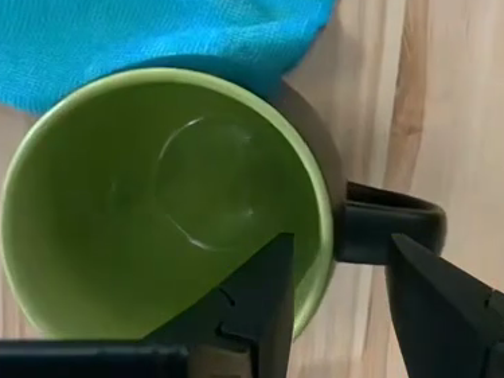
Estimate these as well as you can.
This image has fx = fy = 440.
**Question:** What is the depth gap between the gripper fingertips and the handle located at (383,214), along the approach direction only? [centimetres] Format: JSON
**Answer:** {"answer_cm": 1.9}

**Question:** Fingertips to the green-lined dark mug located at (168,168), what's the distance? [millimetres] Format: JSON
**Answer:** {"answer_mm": 103}

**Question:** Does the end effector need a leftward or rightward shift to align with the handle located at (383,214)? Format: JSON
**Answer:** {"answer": "right"}

